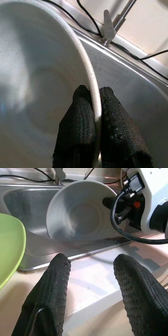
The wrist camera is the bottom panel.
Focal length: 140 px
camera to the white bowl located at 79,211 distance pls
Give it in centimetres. Around 29.8 cm
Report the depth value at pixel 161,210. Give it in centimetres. Around 19.5 cm
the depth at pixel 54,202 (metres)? Around 0.255 m
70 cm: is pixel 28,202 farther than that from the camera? No
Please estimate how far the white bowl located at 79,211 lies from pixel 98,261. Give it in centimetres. Around 14.0 cm
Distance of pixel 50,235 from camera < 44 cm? Yes
